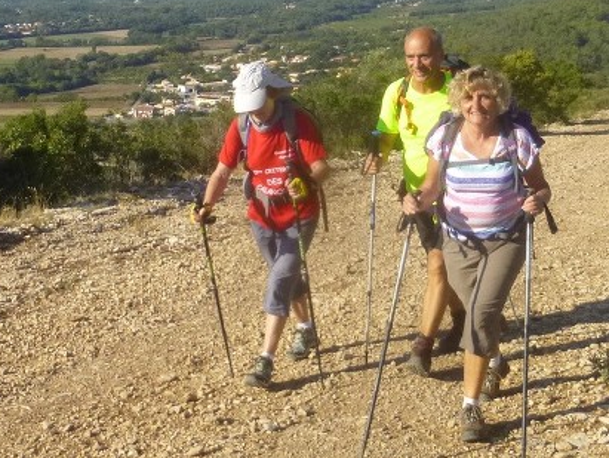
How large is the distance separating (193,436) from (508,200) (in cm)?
203

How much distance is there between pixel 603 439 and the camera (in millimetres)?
4722

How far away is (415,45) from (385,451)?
6.97 feet

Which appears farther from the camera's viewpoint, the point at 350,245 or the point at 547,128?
the point at 547,128

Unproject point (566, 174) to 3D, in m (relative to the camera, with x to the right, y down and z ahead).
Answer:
(3.52, -0.74, 12.50)

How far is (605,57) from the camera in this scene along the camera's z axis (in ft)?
184

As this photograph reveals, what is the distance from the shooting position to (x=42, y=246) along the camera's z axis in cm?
905

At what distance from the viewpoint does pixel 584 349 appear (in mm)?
5964

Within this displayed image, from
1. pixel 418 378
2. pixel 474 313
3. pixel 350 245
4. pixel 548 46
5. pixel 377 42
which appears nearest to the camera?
pixel 474 313

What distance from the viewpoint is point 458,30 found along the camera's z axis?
5606 centimetres

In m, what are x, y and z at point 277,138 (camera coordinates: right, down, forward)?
(-0.14, -0.50, 5.21)

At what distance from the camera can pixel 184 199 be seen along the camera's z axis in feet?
37.2

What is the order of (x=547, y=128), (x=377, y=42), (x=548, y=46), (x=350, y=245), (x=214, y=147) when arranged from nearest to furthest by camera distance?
(x=350, y=245) < (x=214, y=147) < (x=547, y=128) < (x=377, y=42) < (x=548, y=46)

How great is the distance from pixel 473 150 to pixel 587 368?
181 centimetres

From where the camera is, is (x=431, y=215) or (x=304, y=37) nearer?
(x=431, y=215)

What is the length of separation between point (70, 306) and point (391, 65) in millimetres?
11313

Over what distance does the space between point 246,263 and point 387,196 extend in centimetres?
330

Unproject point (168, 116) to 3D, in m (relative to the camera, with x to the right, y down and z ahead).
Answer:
(-2.37, -1.99, 16.61)

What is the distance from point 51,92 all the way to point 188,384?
3188 cm

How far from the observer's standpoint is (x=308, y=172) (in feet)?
17.0

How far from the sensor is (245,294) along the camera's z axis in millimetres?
7578

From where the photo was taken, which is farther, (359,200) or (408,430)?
(359,200)

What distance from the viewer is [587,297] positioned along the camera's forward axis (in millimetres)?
6997
